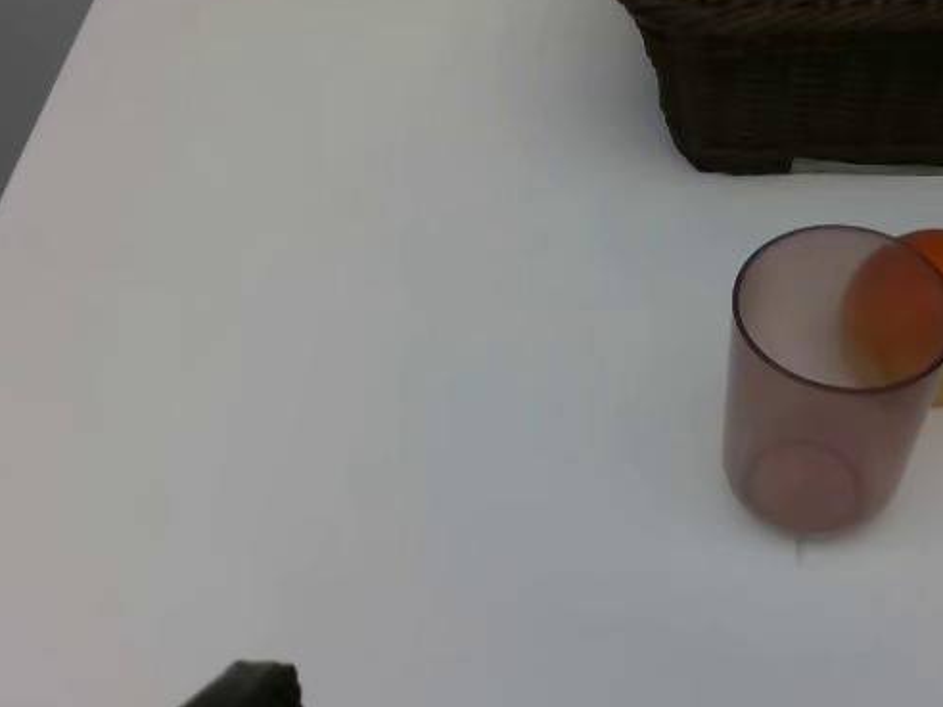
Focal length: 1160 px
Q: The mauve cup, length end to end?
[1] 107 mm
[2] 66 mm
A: 1
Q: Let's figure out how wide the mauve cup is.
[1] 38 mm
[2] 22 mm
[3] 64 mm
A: 3
